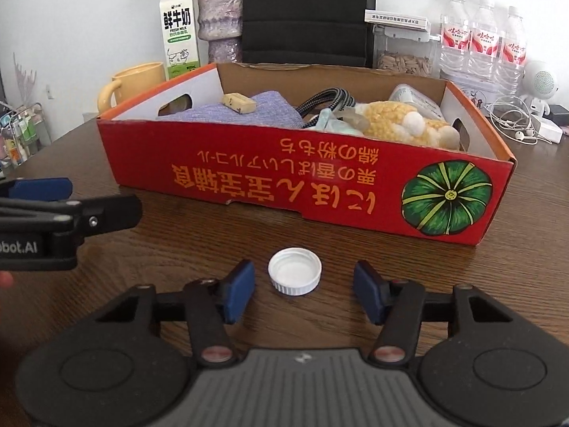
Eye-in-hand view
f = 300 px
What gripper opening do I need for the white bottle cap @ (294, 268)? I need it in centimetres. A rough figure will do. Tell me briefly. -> Around 3cm across.
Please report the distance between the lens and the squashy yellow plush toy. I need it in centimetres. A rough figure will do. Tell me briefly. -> The depth is 20cm.
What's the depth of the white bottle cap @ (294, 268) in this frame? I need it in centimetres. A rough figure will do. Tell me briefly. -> It's about 17cm away.
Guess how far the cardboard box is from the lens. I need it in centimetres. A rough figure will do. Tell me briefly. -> Its depth is about 17cm.
